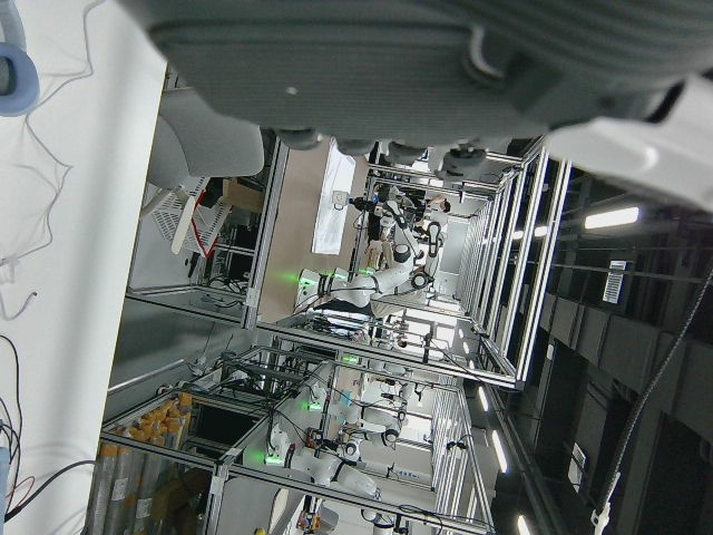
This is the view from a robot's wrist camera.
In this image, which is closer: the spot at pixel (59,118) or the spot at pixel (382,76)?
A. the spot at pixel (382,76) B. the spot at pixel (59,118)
A. the spot at pixel (382,76)

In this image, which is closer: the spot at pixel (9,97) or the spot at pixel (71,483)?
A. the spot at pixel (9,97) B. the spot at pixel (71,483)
A. the spot at pixel (9,97)

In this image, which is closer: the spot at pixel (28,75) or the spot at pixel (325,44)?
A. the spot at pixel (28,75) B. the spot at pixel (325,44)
B. the spot at pixel (325,44)

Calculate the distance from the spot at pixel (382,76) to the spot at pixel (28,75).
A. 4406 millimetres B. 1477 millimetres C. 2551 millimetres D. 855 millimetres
D. 855 millimetres

